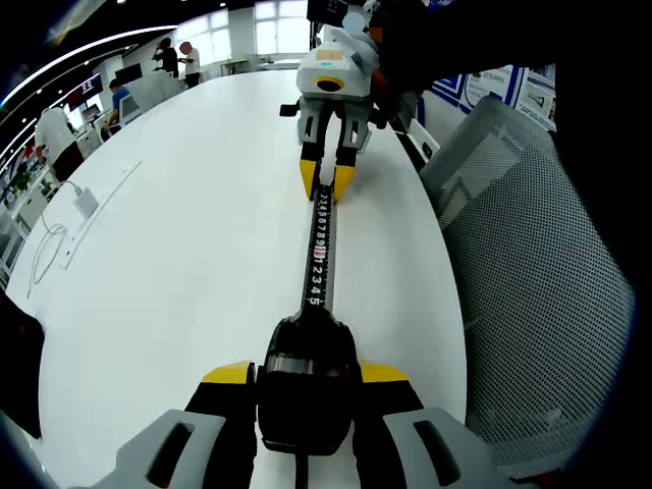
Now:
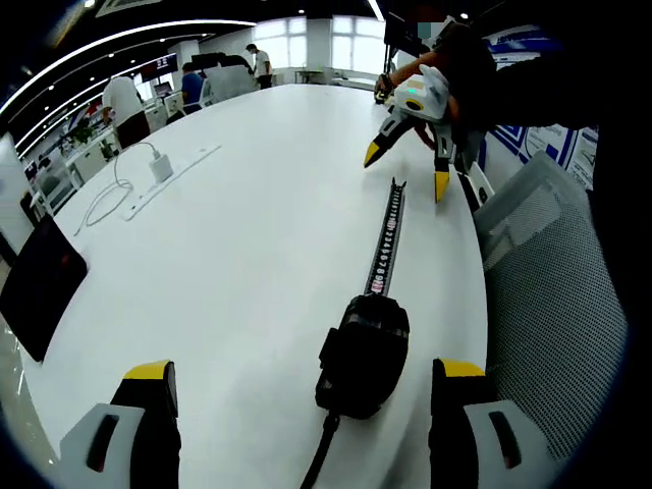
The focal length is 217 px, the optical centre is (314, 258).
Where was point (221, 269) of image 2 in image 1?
[153, 302]
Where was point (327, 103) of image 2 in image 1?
[251, 91]
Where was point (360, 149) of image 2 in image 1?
[286, 134]
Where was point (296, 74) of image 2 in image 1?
[222, 68]
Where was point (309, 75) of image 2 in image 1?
[235, 66]
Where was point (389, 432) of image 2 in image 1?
hidden
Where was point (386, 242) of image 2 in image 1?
[322, 229]
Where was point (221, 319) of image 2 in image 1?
[165, 358]
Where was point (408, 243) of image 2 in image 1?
[348, 224]
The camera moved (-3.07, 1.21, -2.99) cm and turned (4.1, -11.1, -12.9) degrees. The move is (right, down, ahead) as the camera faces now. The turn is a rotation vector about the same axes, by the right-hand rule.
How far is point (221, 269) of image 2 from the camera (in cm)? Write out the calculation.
Same point in image 1: (153, 302)
Lens distortion: too large to triangulate
Depth by eye ≈ 23.2 cm
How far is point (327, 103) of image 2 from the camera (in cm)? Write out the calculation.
Same point in image 1: (251, 91)
Lens distortion: too large to triangulate
Depth by eye ≈ 79.9 cm
